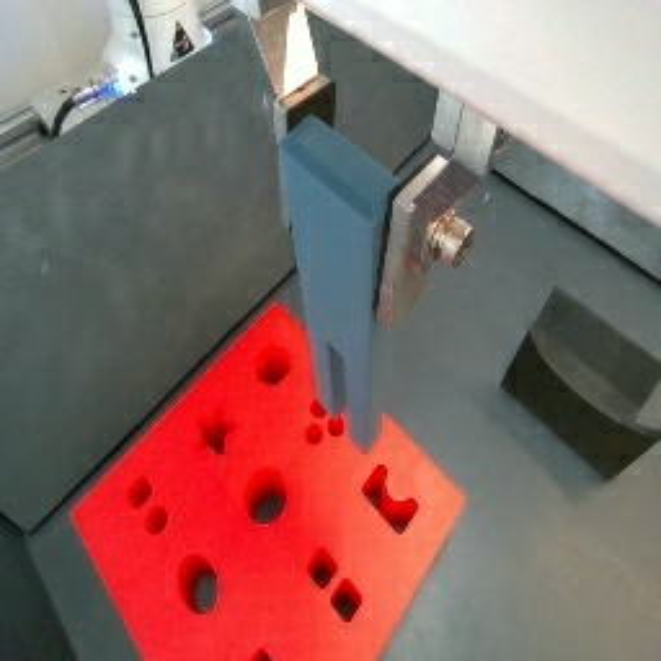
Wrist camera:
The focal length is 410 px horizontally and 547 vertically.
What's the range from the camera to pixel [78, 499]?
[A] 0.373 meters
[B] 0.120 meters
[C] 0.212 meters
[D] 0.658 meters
[A]
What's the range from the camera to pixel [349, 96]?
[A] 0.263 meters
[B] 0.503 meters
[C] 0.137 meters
[B]
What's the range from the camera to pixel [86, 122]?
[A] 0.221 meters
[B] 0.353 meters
[B]
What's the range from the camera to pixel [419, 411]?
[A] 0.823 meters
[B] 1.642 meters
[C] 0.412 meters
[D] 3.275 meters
[C]
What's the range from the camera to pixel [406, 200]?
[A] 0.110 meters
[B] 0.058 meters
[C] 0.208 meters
[A]
